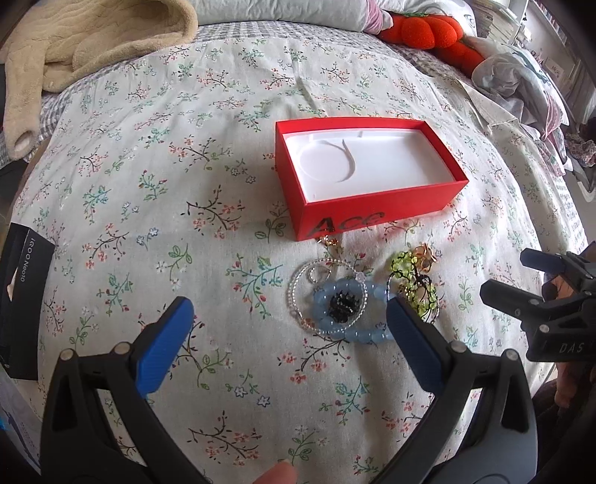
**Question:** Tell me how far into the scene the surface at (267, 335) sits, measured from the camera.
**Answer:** 16.3 cm, roughly.

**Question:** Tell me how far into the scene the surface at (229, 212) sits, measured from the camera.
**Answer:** 20.3 cm, roughly.

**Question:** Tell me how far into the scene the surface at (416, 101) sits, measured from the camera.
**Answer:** 35.2 cm, roughly.

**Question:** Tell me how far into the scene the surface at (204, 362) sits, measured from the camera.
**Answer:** 14.6 cm, roughly.

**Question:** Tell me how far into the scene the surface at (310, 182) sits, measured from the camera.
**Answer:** 18.2 cm, roughly.

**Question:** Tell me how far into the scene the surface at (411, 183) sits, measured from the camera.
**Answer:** 19.0 cm, roughly.

